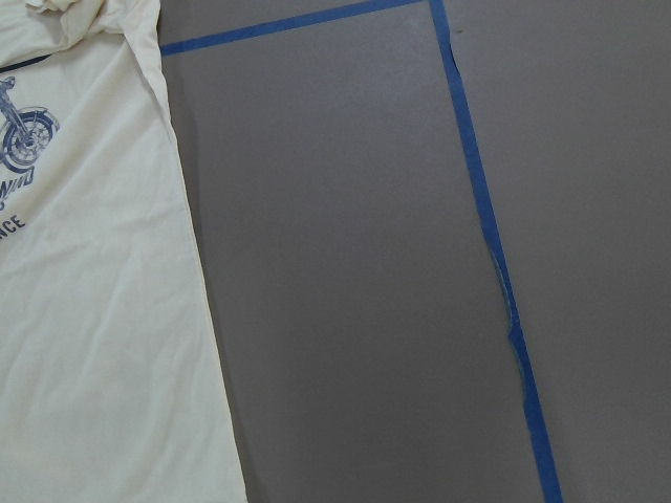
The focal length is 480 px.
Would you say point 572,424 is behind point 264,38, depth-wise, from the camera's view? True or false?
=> False
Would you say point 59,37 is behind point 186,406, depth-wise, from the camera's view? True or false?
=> True
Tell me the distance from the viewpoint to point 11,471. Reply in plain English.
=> Point 11,471 is at a depth of 307 mm.
